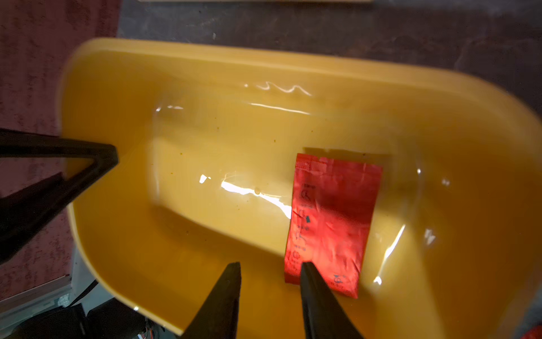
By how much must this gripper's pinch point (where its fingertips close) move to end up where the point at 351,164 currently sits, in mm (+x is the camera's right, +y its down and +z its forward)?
(56, -53, 34)

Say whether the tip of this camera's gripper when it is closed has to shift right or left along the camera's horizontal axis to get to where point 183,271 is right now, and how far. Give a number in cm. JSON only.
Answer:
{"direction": "left", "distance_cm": 7.6}

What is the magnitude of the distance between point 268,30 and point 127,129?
0.156 m

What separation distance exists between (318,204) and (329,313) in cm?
8.2

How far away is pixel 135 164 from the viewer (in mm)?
179

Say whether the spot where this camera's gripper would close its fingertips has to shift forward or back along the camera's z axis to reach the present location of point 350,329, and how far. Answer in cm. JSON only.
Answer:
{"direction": "back", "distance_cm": 3.7}

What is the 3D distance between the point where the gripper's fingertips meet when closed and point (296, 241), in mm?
61

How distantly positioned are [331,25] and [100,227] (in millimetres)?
248

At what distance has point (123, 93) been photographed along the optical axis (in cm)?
15.4

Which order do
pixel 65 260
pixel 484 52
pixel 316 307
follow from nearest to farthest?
1. pixel 316 307
2. pixel 484 52
3. pixel 65 260

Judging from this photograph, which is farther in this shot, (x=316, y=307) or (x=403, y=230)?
(x=403, y=230)

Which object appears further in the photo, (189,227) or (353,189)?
(189,227)

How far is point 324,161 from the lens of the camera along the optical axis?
0.444ft

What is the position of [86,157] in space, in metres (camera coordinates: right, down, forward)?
(-0.131, -0.007, 0.137)

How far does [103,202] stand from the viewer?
0.161 metres

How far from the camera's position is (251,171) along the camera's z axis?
167 millimetres

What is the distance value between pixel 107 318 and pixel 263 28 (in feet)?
1.285

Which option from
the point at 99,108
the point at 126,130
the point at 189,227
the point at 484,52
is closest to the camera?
the point at 484,52

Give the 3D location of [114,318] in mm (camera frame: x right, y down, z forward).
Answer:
(-213, 195, 263)

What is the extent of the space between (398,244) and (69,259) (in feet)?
2.259

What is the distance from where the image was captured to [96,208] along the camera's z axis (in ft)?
0.513

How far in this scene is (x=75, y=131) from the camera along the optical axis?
0.137m

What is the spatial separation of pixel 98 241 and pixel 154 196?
0.056m

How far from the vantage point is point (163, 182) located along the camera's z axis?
0.197 m

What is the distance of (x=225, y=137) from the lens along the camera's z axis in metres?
0.168

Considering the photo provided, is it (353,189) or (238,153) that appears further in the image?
(238,153)

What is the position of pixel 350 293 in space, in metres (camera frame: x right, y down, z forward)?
(0.061, 0.087, 0.140)
